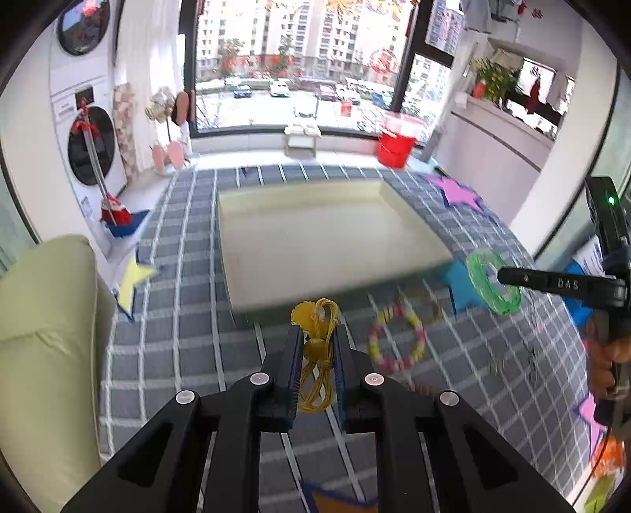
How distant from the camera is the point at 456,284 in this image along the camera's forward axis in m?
0.307

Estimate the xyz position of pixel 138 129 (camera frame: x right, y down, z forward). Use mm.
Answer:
(-1301, -1020, 1182)

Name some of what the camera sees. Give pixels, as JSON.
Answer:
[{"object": "cushion", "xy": [43, 335]}, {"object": "yellow hair tie", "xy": [317, 347]}]

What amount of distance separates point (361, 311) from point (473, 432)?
0.213 m

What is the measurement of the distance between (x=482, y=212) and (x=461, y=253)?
233mm

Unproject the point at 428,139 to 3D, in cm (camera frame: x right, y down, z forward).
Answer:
(101.3, -119.5, 182.7)

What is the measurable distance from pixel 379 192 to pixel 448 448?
428 millimetres

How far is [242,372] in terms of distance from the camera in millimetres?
198

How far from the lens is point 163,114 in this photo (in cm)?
115.5

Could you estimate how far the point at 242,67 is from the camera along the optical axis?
1.332 m

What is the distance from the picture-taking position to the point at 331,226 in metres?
0.345

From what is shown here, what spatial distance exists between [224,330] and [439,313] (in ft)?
0.808

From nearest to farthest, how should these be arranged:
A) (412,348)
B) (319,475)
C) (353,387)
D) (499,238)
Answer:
(353,387) → (319,475) → (412,348) → (499,238)

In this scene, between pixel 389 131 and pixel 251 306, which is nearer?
pixel 251 306

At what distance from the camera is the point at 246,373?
19.8 centimetres

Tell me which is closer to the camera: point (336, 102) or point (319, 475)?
point (319, 475)

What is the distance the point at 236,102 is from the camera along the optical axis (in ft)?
5.108

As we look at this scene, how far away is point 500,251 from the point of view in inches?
15.16
